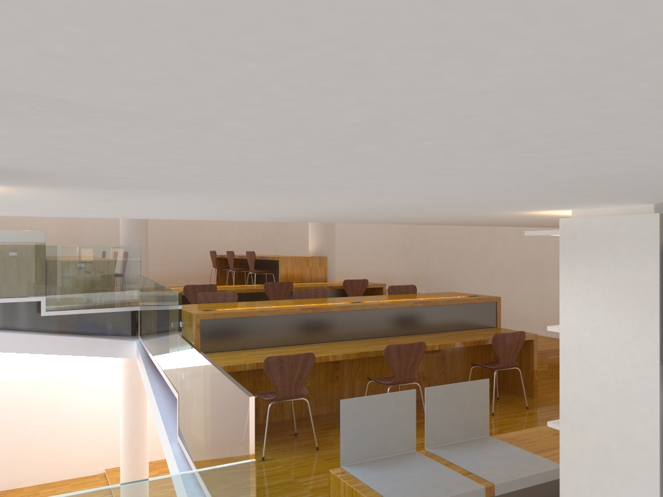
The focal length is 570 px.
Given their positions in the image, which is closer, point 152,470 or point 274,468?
point 274,468

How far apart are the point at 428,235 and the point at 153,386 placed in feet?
16.9

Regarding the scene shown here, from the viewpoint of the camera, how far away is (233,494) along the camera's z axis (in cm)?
248

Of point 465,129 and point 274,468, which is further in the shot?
point 274,468

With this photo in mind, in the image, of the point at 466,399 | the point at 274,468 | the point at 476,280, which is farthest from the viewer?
the point at 476,280

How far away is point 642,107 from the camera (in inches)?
20.2

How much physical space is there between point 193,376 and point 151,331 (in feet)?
7.98

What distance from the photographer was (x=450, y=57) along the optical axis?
0.38 metres

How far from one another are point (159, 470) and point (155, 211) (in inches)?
386

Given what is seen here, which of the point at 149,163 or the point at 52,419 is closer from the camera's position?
the point at 149,163

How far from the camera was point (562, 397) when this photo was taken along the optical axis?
1916mm

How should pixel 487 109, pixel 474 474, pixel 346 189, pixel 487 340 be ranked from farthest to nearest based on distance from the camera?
pixel 487 340 → pixel 474 474 → pixel 346 189 → pixel 487 109

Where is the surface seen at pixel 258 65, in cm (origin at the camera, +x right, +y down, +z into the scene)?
(-5, -13, 39)

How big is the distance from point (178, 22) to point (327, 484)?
350 centimetres

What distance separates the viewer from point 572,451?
1.89 metres

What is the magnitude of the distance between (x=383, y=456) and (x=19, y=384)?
8.99m

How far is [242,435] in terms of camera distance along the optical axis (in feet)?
8.69

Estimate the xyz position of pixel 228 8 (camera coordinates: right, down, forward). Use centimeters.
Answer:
(-5, -13, 30)

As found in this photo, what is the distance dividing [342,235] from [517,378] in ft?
21.5

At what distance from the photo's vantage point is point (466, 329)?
18.8 ft

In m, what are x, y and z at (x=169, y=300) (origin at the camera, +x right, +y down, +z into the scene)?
(-1.35, 0.43, 4.79)

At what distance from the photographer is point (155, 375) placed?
597cm

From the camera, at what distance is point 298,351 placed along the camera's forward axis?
4561 mm
